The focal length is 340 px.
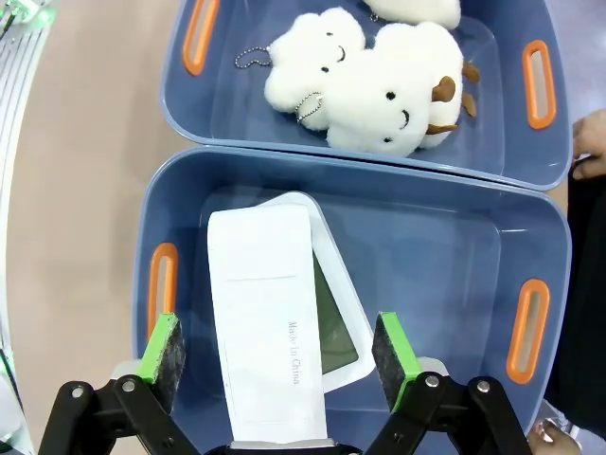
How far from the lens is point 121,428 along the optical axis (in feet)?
0.274

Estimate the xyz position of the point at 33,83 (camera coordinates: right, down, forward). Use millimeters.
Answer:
(-313, -174, 280)

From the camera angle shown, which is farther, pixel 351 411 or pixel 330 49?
pixel 351 411

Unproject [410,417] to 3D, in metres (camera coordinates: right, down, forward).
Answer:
(0.028, 0.048, 0.079)

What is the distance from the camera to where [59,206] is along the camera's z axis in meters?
0.279

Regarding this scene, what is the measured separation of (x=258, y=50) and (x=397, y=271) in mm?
227

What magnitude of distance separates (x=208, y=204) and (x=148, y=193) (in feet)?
0.288

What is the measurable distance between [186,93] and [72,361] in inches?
11.07

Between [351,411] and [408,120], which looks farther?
[351,411]

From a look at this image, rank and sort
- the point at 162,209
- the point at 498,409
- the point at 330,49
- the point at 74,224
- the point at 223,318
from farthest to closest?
the point at 74,224, the point at 330,49, the point at 162,209, the point at 223,318, the point at 498,409

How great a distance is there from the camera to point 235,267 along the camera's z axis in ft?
0.550

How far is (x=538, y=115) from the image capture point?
220 mm

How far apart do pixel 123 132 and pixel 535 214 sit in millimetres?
353

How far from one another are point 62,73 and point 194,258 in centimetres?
26.7

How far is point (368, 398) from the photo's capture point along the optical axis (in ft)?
0.884

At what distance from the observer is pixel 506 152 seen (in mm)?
266

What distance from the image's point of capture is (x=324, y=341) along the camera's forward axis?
0.217 meters

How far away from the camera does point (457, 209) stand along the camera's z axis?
0.862 ft

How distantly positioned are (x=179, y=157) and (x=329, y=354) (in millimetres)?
154

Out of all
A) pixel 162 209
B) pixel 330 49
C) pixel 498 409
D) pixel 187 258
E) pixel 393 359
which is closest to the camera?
pixel 498 409

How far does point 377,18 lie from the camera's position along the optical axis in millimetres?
270

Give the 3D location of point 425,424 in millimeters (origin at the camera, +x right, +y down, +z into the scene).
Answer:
(32, 50, 77)

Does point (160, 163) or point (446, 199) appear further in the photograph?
point (160, 163)
